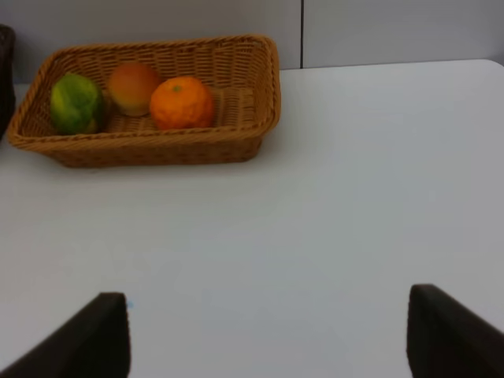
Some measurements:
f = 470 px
Looking down the gripper's axis, how far ahead of the tips is the tan basket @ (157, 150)? Measure in meters. Digits only.
Answer: 0.403
How far is the tan basket laterally from where the fingertips are? Measure in meters. Digits only. Positive means right.
Answer: -0.106
sideways offset the orange vs gripper
Measure in meters. Digits only. Use signs: + is right.
Answer: -0.080
Forward gap along the tool axis between gripper tips and the orange? Measure in meters. Digits only.
Answer: 0.434
